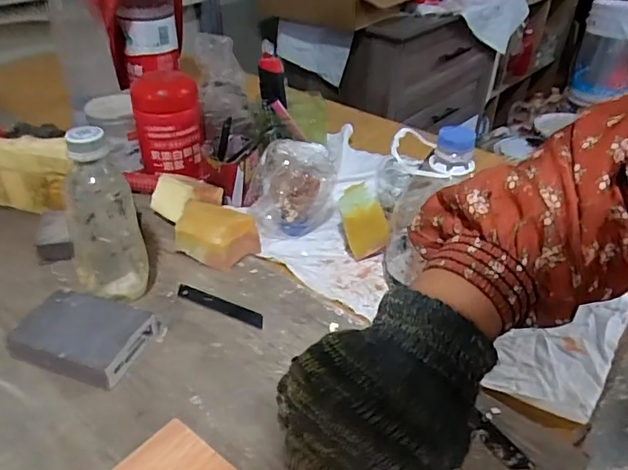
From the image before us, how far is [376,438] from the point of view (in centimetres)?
20.8

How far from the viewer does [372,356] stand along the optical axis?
0.239 metres

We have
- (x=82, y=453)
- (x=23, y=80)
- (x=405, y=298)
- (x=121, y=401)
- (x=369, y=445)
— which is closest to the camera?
(x=369, y=445)

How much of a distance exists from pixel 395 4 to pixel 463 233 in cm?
111.5

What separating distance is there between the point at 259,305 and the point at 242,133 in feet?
0.879

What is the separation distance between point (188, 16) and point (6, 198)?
2.568 ft

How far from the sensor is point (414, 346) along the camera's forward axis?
0.242 m

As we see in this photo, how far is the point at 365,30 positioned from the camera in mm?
1246

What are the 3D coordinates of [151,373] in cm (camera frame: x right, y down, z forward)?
(-13.5, 11.5, 41.9)

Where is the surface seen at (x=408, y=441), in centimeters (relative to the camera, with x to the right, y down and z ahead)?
(3.9, 8.4, 20.7)

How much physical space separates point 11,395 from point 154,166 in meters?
0.327

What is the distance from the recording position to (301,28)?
1.292 meters

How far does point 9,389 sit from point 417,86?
1292mm

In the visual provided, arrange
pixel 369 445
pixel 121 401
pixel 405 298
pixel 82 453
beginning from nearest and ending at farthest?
pixel 369 445
pixel 405 298
pixel 82 453
pixel 121 401

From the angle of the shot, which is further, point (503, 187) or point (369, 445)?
point (503, 187)

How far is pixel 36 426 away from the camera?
371mm

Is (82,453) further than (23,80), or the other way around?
(23,80)

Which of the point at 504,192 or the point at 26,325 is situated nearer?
the point at 504,192

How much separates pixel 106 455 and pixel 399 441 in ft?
0.810

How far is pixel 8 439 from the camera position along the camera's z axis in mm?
363

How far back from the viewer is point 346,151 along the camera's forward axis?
29.84 inches

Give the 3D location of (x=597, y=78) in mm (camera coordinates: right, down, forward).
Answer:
(1110, -613, 2026)

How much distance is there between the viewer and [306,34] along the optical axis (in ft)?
4.288
